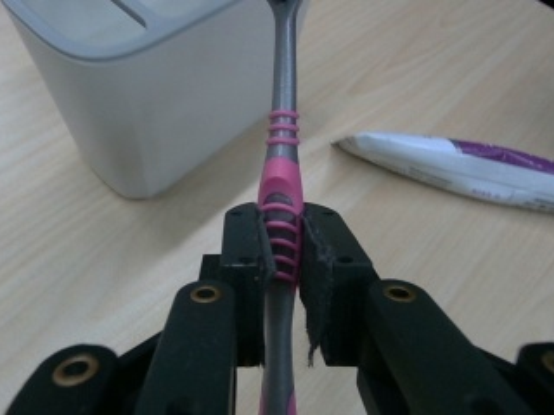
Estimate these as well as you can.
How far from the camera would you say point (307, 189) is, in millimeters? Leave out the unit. 255
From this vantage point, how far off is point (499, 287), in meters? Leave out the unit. 0.245
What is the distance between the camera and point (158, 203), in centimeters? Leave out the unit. 23.0
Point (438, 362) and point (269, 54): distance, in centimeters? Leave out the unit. 19.6
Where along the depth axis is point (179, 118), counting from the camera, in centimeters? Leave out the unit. 18.7
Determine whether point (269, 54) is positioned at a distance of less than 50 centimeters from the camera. yep
